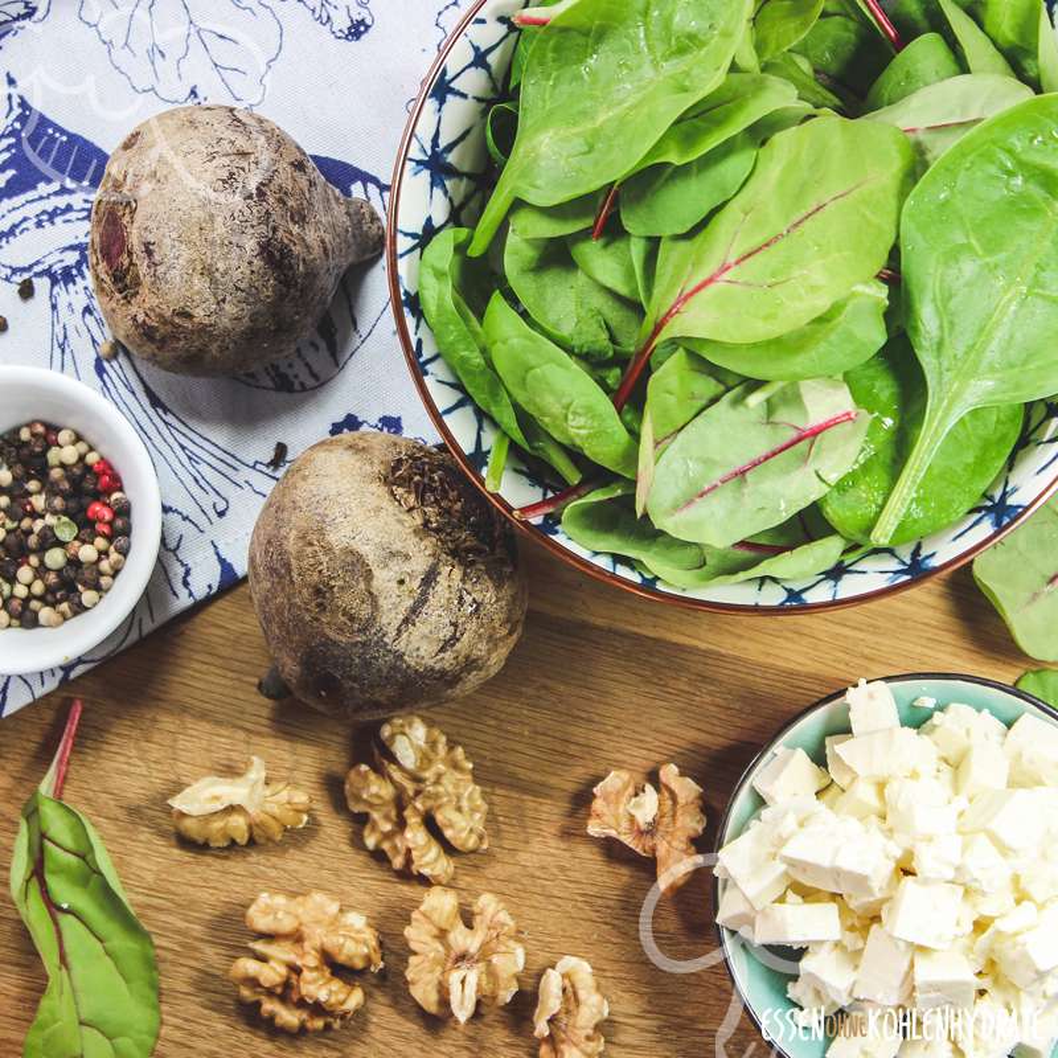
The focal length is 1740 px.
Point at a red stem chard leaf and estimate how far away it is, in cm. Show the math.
Location: (784, 238)
Edge pixels: (615, 400), (903, 138)
Apparent size = √((903 − 615)² + (400 − 138)²) = 389 px
Physical size ≈ 7.4 cm
Distance from the camera = focal length × physical size ÷ apparent size = 1740 × 7.4 ÷ 389 = 33.1 cm
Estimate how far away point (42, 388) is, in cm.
39.7
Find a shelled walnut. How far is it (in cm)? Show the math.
Location: (418, 799)
Edge pixels: (390, 721), (448, 881)
Apparent size = √((448 − 390)² + (881 − 721)²) = 170 px
Physical size ≈ 4.1 cm
Distance from the camera = focal length × physical size ÷ apparent size = 1740 × 4.1 ÷ 170 = 42.0 cm
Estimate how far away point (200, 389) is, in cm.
41.8
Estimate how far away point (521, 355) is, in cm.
33.9
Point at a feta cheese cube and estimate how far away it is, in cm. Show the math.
Location: (798, 925)
Edge pixels: (754, 927), (840, 922)
Apparent size = √((840 − 754)² + (927 − 922)²) = 86 px
Physical size ≈ 1.9 cm
Distance from the camera = focal length × physical size ÷ apparent size = 1740 × 1.9 ÷ 86 = 38.4 cm
